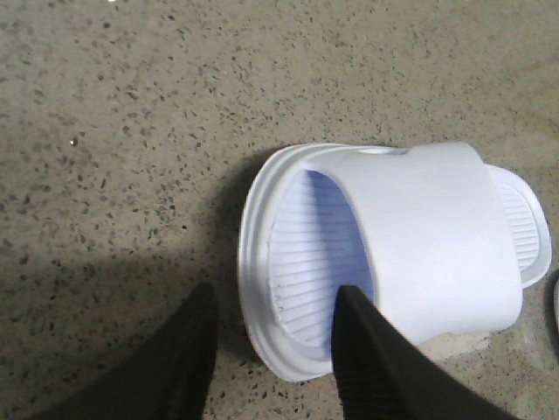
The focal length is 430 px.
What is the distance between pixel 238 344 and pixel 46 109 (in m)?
0.112

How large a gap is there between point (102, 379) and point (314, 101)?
18.3cm

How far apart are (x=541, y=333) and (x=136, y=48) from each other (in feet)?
1.058

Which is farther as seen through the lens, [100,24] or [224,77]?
[224,77]

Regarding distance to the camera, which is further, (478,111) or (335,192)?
(478,111)

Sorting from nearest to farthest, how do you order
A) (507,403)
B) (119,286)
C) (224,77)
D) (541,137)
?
1. (119,286)
2. (224,77)
3. (507,403)
4. (541,137)

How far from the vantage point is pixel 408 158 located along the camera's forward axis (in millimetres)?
197

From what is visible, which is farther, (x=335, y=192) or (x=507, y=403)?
(x=507, y=403)

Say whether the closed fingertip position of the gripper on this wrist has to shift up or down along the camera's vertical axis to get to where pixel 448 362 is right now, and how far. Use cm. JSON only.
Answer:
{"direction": "down", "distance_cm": 6.3}

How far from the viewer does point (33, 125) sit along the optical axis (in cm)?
14.7

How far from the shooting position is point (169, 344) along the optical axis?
3.15 inches

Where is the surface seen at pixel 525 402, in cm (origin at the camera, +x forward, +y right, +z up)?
(28.1, 15.9, -13.6)

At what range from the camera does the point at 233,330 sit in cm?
17.3

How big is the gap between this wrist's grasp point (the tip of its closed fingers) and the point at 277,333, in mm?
35

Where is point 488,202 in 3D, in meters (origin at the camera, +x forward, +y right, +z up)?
(0.199, 0.095, -0.004)

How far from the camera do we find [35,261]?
5.45 inches

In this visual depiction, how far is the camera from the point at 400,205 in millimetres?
179

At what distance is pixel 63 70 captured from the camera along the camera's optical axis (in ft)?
0.514

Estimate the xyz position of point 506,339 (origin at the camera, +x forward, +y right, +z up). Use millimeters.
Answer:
(284, 148, -95)

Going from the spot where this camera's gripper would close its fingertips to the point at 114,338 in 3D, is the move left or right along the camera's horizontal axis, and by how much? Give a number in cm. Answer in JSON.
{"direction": "left", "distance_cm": 5.6}

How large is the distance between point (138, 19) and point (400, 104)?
165 mm

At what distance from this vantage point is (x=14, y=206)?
5.44 inches

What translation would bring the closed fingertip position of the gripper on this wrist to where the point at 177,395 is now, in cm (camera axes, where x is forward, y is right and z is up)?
(-4.8, -1.6, 0.1)

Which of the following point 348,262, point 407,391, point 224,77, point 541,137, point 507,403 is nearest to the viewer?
point 407,391

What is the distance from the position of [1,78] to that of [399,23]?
9.46 inches

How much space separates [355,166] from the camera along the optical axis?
18.3cm

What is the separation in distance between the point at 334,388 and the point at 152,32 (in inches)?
6.85
